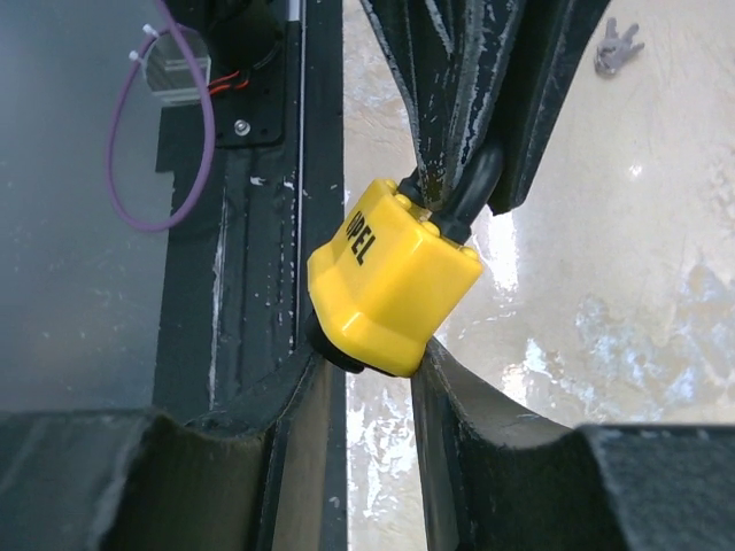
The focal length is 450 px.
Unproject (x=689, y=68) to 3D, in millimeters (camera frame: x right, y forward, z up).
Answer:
(258, 368, 177)

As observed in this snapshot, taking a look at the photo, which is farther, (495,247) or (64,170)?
(64,170)

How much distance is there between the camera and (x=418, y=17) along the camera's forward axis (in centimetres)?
10.9

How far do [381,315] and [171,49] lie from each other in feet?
1.436

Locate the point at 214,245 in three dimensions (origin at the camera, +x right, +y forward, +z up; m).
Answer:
(-0.134, 0.373, 0.031)

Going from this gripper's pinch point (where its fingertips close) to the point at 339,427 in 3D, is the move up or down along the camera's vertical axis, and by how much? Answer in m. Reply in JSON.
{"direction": "down", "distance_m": 0.089}

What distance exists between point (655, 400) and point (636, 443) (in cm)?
33.6

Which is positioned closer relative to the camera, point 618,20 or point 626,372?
point 626,372

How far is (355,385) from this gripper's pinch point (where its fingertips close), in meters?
0.199

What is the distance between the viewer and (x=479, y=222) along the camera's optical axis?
358 mm

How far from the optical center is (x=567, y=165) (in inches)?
14.18

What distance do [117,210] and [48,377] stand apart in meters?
0.147

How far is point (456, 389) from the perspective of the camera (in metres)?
0.091

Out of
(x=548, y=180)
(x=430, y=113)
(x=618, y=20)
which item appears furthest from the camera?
(x=618, y=20)

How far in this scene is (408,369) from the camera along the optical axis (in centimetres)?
11.5

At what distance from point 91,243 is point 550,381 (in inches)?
15.42

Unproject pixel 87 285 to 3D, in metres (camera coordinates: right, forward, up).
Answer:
(-0.244, 0.378, -0.002)

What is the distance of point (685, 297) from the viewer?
32.5 cm

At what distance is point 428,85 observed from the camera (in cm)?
11.0

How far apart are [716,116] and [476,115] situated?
0.371 meters

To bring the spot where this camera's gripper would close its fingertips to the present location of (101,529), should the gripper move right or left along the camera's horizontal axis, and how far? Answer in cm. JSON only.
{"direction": "left", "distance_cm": 1.6}

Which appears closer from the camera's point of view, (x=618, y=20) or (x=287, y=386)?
(x=287, y=386)

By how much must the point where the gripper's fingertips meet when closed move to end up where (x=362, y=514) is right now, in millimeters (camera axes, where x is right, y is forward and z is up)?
(-9, 167, -146)

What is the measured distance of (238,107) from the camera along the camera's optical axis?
40.0cm

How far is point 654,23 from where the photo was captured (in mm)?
381

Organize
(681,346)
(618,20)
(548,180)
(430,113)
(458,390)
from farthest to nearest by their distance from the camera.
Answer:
(618,20), (548,180), (681,346), (430,113), (458,390)

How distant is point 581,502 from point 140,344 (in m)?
0.388
